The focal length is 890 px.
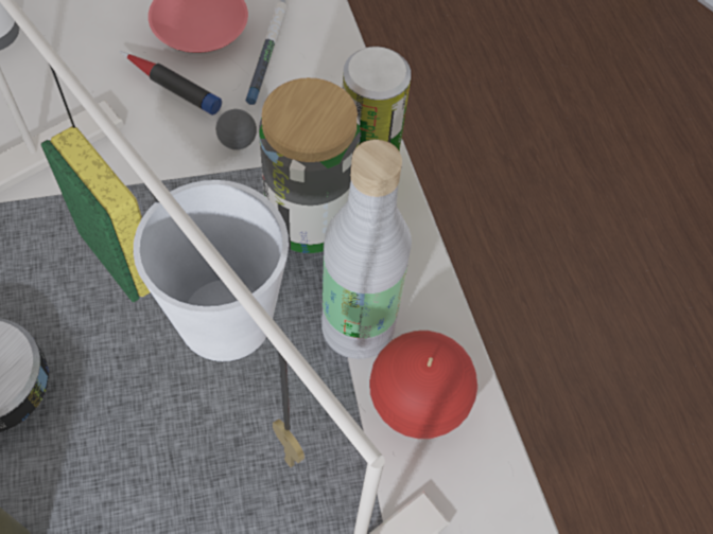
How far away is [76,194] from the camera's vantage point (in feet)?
1.77

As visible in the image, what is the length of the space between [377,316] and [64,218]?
0.984ft

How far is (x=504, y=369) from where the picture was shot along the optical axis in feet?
5.52

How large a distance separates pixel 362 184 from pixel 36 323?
335mm

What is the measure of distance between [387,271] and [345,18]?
394 millimetres

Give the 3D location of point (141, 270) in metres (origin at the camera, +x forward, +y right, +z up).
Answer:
(0.445, -0.106, -0.002)

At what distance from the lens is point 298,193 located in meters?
0.68

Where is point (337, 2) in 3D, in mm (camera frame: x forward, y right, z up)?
(909, -19, 269)

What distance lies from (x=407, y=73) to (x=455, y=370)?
23.4cm

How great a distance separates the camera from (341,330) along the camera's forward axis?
2.236 ft

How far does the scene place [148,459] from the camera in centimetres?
67.3

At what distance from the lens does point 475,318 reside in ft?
5.68

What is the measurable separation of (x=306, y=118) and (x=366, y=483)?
1.051ft

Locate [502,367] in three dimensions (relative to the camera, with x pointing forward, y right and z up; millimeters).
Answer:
(1683, 276, -190)

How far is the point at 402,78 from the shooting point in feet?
2.27

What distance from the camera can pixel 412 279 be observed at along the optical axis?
75.8 cm

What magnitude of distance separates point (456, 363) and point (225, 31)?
430mm

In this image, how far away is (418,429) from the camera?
64.5 centimetres
